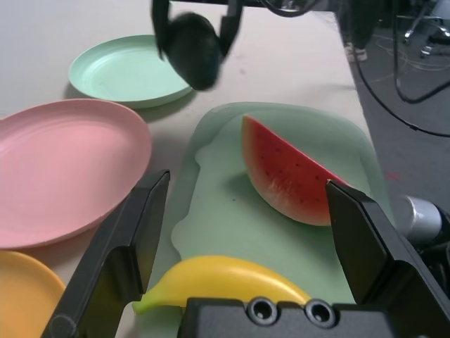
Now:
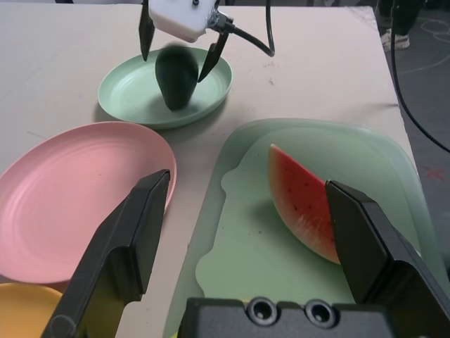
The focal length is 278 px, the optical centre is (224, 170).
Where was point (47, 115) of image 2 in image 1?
[12, 91]
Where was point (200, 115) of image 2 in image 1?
[175, 96]
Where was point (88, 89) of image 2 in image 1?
[58, 68]
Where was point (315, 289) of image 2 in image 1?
[285, 248]
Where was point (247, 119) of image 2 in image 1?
[221, 102]
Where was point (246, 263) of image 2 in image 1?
[220, 228]
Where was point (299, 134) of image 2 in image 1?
[269, 116]
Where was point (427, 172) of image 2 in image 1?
[383, 172]
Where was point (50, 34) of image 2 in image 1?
[13, 13]
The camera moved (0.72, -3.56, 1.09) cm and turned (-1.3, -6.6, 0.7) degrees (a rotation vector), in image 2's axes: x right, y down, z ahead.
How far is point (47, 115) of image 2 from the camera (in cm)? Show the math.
Match in image 1: (12, 91)
Lens distortion: small
Corrected for the turn = (12, 91) rotated by (1.3, 6.6, -0.7) degrees = (57, 93)
Shift in y = 93 − 115 = -22 px
Pixels from centre = 93 − 170 = -77 px
Depth = (focal length × move down − pixels from centre × move ahead) ÷ shift = (278 × (-3.56) − (-77) × 1.09) ÷ (-22) = (-989.68 − (-83.93)) ÷ (-22) = -905.75 ÷ (-22) = 41.2 cm
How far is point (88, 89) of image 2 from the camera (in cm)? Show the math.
Match in image 1: (58, 68)
Lens distortion: small
Corrected for the turn = (58, 68) rotated by (1.3, 6.6, -0.7) degrees = (97, 69)
Shift in y = 69 − 89 = -20 px
Pixels from centre = 69 − 170 = -101 px
Depth = (focal length × move down − pixels from centre × move ahead) ÷ shift = (278 × (-3.56) − (-101) × 1.09) ÷ (-20) = (-989.68 − (-110.09)) ÷ (-20) = -879.59 ÷ (-20) = 44.0 cm
